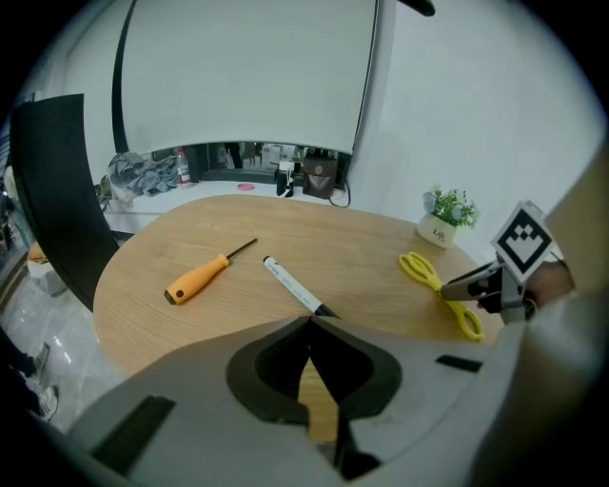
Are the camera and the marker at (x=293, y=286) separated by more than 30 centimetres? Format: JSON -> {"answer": false}
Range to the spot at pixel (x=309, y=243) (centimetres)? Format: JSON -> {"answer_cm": 27}
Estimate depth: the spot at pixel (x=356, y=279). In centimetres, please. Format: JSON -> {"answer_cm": 22}
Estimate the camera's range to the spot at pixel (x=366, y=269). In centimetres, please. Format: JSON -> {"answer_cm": 24}
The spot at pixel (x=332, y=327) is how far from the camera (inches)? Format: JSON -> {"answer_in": 3}
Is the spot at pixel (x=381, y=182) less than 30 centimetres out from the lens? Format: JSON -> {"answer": false}
